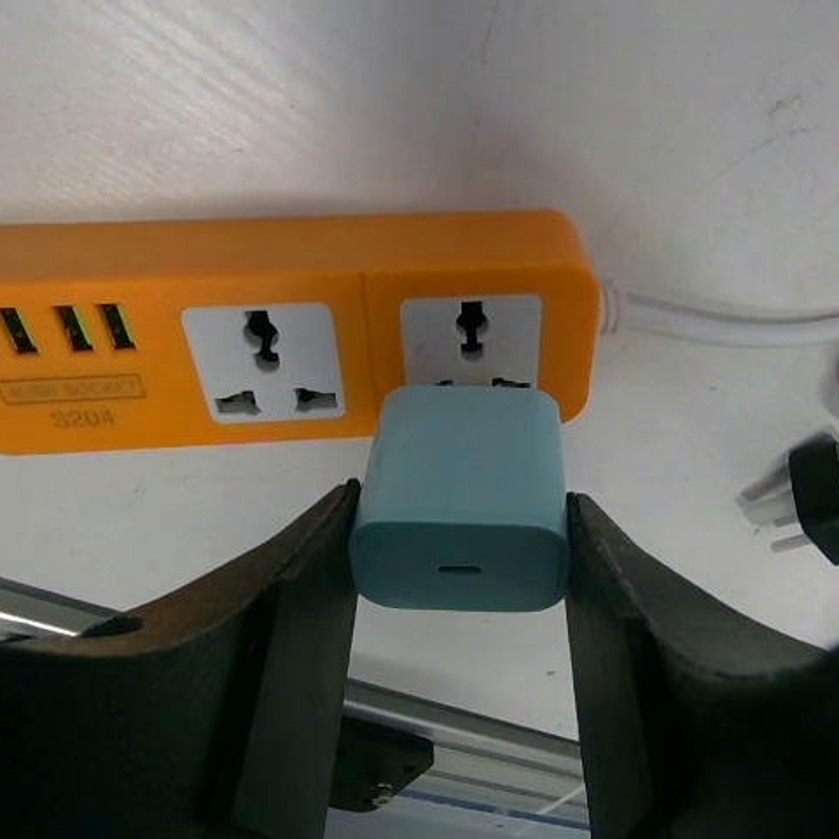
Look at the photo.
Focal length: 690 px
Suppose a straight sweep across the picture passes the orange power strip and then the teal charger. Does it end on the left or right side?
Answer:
Right
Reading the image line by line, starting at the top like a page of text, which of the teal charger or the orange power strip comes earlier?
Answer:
The orange power strip
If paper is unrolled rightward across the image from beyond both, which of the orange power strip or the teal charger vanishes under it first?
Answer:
The orange power strip
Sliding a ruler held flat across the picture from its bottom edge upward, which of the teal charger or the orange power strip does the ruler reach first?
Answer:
The teal charger
